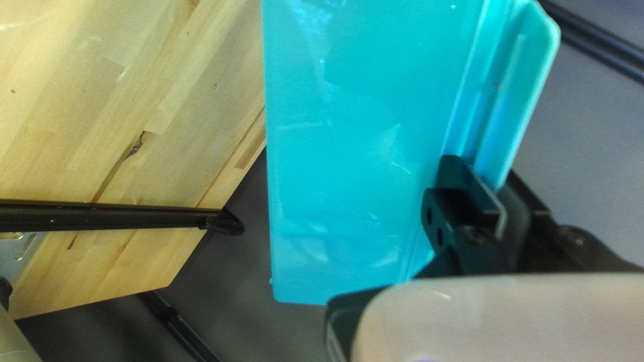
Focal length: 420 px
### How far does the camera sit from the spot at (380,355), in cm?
7.6 cm

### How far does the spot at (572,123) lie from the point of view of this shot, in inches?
27.8 in

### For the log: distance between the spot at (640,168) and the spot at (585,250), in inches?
28.0 in

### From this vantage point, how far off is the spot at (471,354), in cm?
7.3 cm

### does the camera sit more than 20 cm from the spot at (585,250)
No

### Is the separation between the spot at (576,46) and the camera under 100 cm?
Yes

